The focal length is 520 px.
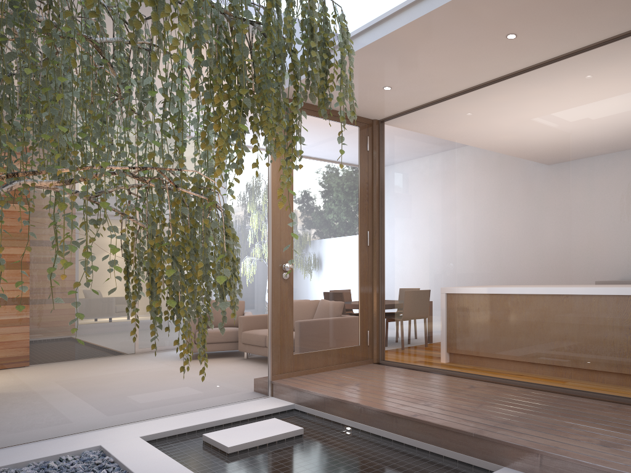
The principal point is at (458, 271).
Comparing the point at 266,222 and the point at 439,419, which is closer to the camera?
the point at 439,419

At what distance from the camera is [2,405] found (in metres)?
3.18

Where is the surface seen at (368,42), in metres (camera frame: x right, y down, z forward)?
(-0.66, -1.56, 3.54)

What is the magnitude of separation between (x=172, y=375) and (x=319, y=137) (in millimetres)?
2364

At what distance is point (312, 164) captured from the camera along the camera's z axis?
15.6 ft

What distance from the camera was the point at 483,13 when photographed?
3.16 m

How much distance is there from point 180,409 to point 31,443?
2.88 feet

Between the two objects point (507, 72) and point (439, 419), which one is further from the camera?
point (507, 72)

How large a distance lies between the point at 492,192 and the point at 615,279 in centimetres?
130

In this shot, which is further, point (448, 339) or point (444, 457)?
point (448, 339)

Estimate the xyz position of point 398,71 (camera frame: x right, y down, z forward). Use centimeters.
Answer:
(-51, -155, 403)

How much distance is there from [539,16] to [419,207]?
2.08m

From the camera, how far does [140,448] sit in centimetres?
314

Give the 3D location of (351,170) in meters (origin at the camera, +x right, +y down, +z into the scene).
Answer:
(-1.09, -0.99, 5.06)

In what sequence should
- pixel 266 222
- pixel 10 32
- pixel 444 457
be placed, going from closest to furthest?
pixel 10 32 < pixel 444 457 < pixel 266 222

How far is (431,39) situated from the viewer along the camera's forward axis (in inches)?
137

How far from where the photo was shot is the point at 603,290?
3558mm

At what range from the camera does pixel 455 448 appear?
295 cm

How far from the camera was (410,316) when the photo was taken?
4928 millimetres

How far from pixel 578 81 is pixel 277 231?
2723 mm

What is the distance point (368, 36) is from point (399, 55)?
0.91 ft

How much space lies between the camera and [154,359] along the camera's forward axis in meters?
3.79

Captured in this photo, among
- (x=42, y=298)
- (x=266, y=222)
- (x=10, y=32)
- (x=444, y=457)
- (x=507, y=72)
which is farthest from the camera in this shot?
(x=266, y=222)
